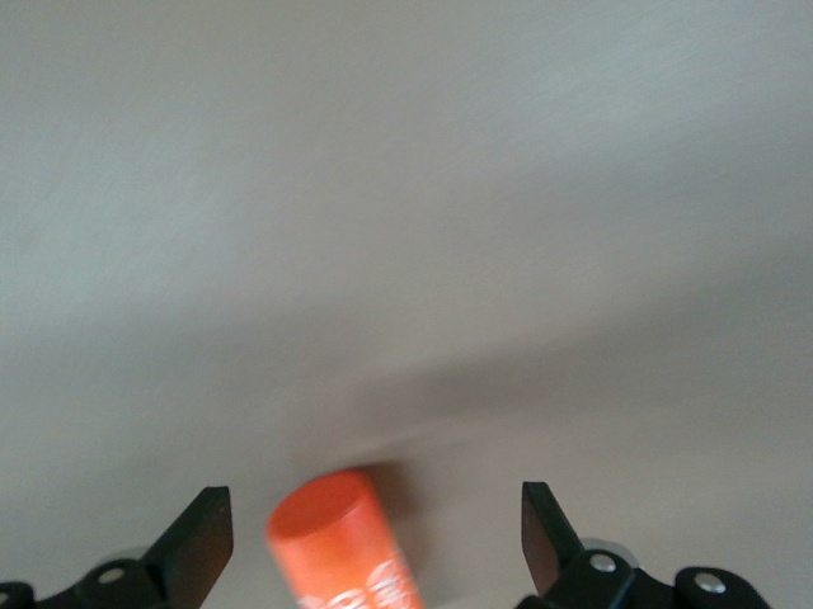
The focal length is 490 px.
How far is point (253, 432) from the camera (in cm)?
22.9
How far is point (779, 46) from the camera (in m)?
0.198
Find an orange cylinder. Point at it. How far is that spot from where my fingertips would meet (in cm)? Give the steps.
Where the fingertips would meet: at (379, 496), depth: about 16.4 cm
Orange cylinder: at (332, 542), depth: about 20.1 cm
Ahead = object depth - fingertip depth = 20.1 - 16.4 = 3.7 cm
Right of the fingertips: about -2.2 cm
Down from the fingertips: about 3.3 cm
Straight-line distance = sqrt(ahead^2 + right^2 + down^2) = sqrt(3.7^2 + (-2.2)^2 + 3.3^2) = 5.4 cm
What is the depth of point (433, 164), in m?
0.205
